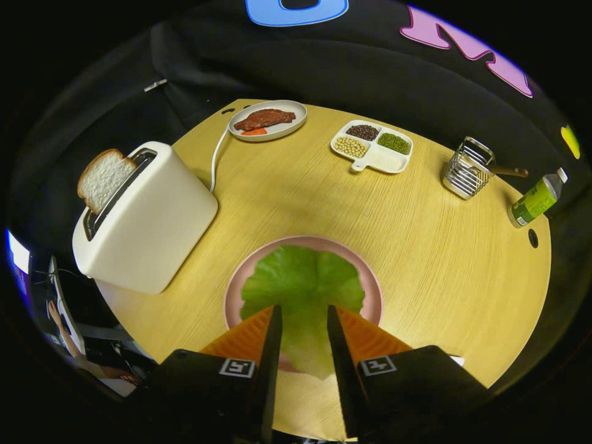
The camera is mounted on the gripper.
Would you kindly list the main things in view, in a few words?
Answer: Toaster with bread, plates of food, divided dish, wire basket, bottle, table
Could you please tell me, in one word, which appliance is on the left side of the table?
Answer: Toaster
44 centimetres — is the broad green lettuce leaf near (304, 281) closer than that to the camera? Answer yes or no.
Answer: yes
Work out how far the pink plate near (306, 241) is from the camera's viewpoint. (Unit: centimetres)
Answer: ~26.8 centimetres
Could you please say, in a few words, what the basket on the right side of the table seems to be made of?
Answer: Shiny metal wire
